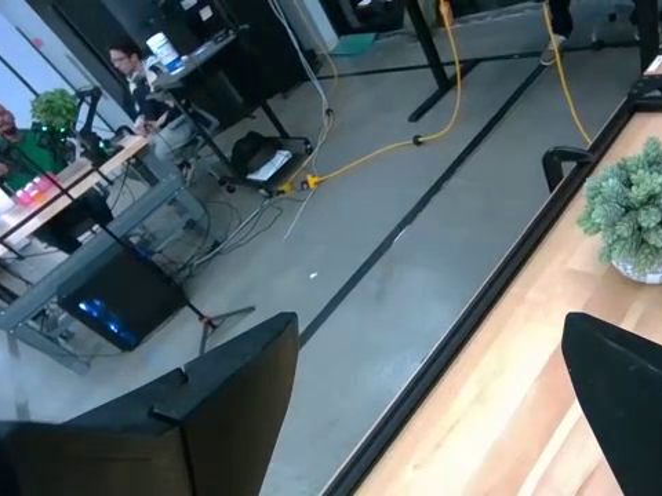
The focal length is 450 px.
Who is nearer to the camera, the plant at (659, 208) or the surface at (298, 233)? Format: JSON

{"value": "plant at (659, 208)"}

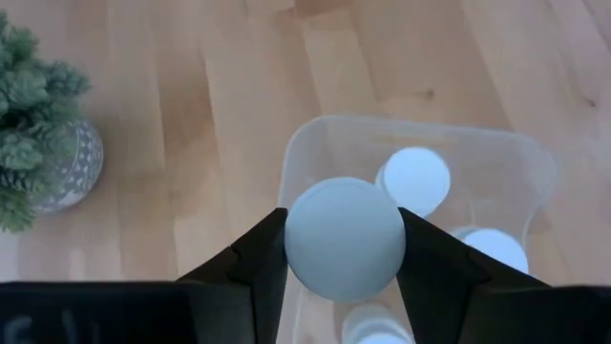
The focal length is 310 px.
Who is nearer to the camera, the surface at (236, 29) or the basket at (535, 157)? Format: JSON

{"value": "basket at (535, 157)"}

